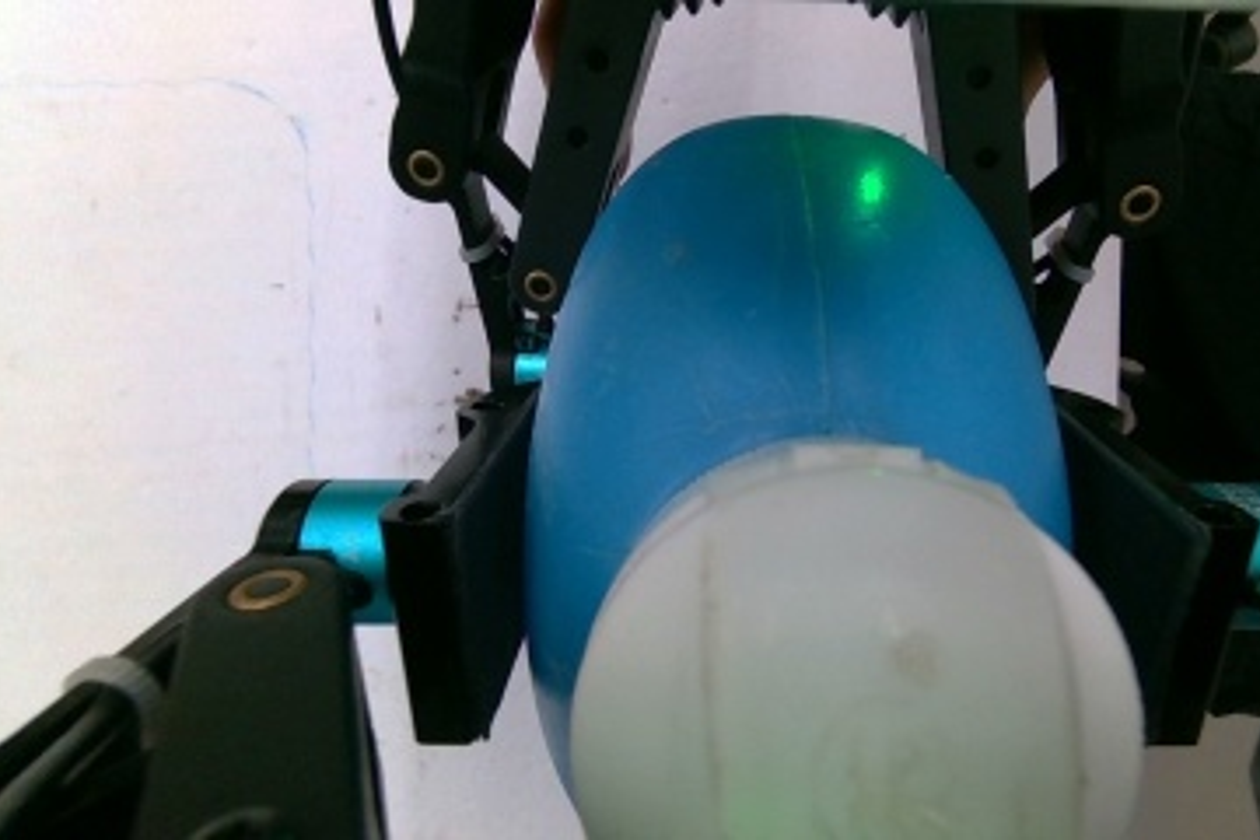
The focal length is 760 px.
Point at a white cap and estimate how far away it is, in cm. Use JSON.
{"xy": [855, 673], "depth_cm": 5.3}
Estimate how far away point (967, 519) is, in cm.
6.0
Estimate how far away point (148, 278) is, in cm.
28.0
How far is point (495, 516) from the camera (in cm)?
8.6
